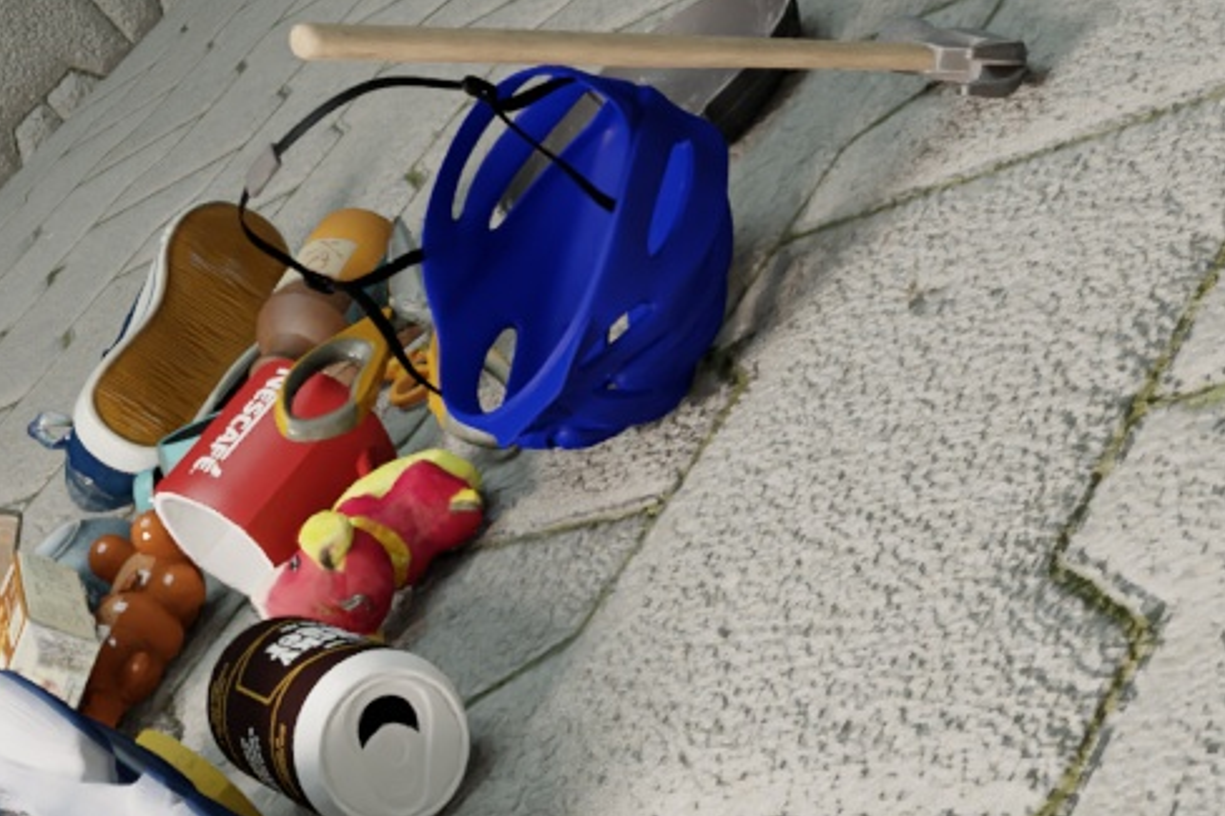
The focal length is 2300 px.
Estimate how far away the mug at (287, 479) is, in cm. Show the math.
Endpoints: (380, 348), (184, 552)
Physical size ~ 14.4 cm
Size in pixels = sqrt((380 - 184)**2 + (552 - 348)**2) = 283 px
Distance from the camera = focal length * physical size / size in pixels = 2300 * 14.4 / 283 = 117.0 cm
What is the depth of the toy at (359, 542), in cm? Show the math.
Endpoints: (461, 454), (305, 618)
Physical size ~ 10.4 cm
Size in pixels = sqrt((461 - 305)**2 + (618 - 454)**2) = 226 px
Distance from the camera = focal length * physical size / size in pixels = 2300 * 10.4 / 226 = 105.8 cm
